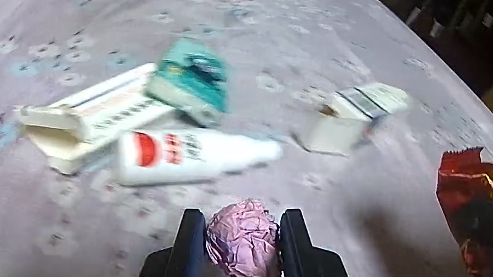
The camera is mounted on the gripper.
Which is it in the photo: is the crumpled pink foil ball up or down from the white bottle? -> down
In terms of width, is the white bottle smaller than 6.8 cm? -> yes
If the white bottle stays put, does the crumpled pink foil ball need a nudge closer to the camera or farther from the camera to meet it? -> farther
